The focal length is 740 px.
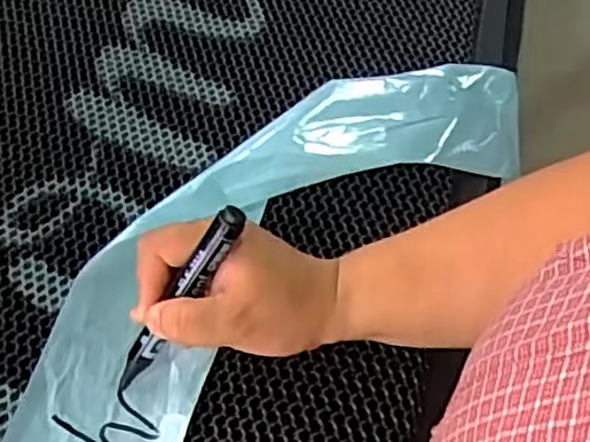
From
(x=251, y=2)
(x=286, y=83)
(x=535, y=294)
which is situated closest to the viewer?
(x=535, y=294)

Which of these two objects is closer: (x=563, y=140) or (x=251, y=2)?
(x=251, y=2)

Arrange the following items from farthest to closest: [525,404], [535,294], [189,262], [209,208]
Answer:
1. [209,208]
2. [189,262]
3. [535,294]
4. [525,404]

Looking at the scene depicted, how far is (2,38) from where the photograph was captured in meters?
0.622

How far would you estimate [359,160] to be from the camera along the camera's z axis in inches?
19.73

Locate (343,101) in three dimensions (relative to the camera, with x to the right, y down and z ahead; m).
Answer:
(0.036, -0.089, 0.546)

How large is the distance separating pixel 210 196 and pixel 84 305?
105 millimetres

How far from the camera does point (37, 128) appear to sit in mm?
559

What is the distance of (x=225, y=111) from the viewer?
0.573 metres

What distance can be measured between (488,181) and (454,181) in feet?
0.095

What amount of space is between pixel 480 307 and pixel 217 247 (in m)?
0.144

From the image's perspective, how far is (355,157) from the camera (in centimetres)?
50.1

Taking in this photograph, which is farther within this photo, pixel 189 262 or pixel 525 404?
pixel 189 262

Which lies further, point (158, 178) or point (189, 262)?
point (158, 178)

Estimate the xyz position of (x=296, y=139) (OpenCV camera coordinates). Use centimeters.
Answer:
(0.1, -5.7, 51.6)

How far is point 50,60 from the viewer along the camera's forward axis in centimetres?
60.5

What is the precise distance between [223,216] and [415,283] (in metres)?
0.110

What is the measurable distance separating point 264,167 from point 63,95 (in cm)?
19.1

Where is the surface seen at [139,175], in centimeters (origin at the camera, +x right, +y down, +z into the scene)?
(-11.2, -3.3, 53.6)

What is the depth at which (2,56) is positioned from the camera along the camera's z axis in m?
0.608

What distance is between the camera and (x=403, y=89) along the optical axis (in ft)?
1.835

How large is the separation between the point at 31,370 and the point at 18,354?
1.4 cm

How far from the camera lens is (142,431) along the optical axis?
0.424 metres
